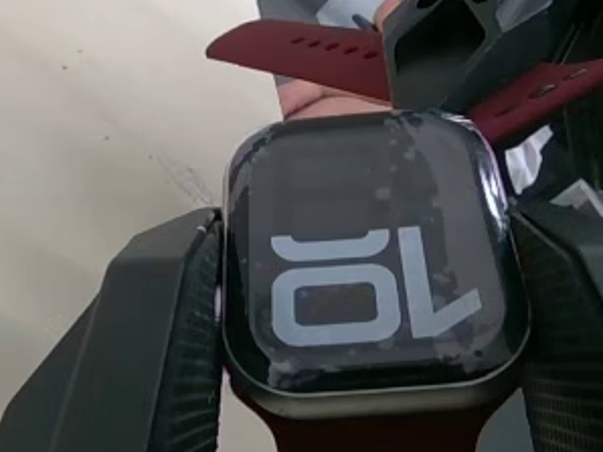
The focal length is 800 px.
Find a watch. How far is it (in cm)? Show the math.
Pixel: (373, 284)
Edge pixels: (231, 374), (514, 374)
Apparent size = 514 - 231 = 283 px
Actual size ≈ 2.9 cm
Distance from the camera = focal length × actual size / apparent size = 800 × 2.9 / 283 = 8.2 cm
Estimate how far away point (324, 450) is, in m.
0.09
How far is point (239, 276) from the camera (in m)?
0.09
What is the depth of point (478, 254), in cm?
8.7
